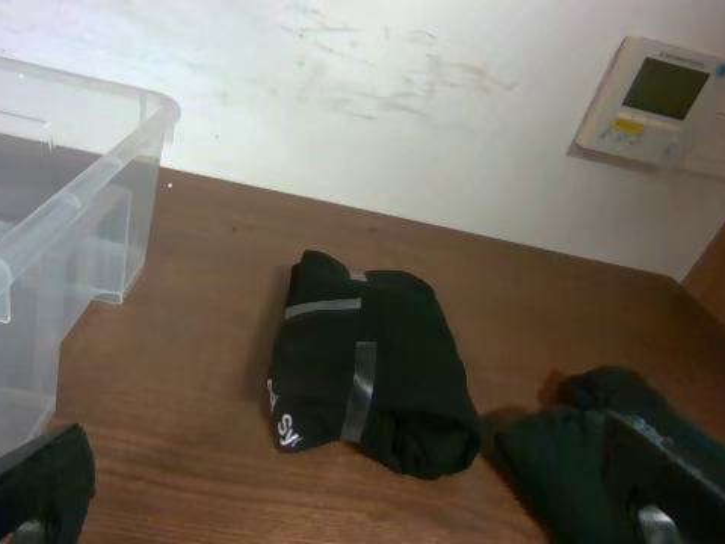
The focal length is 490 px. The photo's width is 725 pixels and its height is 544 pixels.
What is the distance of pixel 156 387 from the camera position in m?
0.300

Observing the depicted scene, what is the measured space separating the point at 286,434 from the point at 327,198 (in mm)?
385

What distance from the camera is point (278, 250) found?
48.9 centimetres

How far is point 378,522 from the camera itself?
0.880 feet

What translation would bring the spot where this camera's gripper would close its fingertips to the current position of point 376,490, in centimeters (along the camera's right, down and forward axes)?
(1.5, 9.2, 19.0)

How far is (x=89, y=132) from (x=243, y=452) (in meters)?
0.268

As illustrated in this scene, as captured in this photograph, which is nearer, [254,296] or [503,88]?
[254,296]

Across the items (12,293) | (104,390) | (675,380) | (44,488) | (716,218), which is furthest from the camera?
(716,218)

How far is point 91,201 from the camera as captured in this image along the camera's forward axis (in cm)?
23.1

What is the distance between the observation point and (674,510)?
0.229ft

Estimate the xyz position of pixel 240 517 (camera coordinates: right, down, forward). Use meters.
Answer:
(-0.063, 0.126, 0.247)

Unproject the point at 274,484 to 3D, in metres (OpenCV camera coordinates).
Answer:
(-0.049, 0.118, 0.268)

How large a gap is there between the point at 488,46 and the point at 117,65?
40.7cm

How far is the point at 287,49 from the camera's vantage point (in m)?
0.524

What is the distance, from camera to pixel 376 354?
0.302m

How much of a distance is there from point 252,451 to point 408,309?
0.145m

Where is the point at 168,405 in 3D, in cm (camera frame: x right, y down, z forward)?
(-11.9, 8.2, 29.1)

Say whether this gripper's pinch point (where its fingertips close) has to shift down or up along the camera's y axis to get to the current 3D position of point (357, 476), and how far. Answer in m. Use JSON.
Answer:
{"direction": "down", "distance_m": 0.086}

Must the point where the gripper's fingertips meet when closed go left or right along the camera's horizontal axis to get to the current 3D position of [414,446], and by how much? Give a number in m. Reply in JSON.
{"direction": "right", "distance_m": 0.038}

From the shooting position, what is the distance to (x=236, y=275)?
0.429 metres

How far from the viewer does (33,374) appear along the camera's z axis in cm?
23.0

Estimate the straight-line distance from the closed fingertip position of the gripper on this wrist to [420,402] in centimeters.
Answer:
20.1

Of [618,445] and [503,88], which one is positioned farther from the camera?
[503,88]

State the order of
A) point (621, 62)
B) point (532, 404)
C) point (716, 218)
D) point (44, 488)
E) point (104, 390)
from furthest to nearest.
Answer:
point (716, 218) > point (621, 62) > point (532, 404) > point (104, 390) > point (44, 488)

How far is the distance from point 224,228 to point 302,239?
3.27 inches

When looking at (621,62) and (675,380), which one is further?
(621,62)

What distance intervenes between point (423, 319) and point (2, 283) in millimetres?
258
